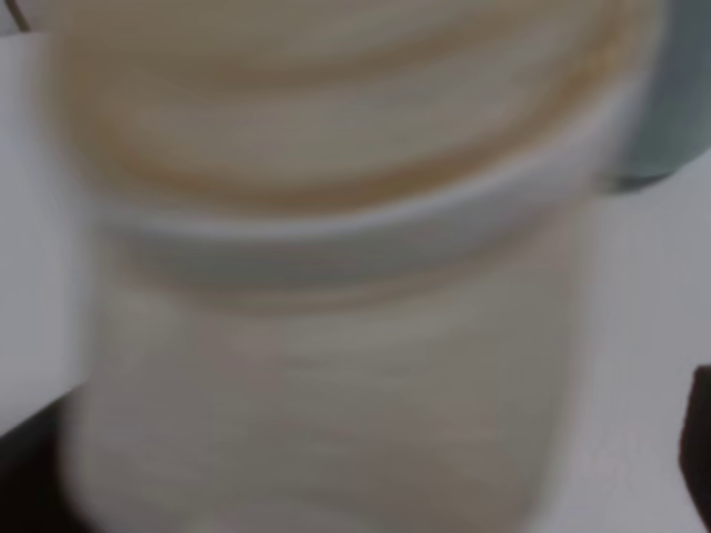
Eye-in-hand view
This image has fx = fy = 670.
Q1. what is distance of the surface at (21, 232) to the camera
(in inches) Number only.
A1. 6.6

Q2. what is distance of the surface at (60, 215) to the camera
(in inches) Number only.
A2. 6.9

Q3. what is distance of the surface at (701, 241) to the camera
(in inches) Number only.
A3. 6.9

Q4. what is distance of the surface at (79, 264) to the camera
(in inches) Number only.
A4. 6.5

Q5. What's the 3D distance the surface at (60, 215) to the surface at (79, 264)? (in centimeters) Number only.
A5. 1.7

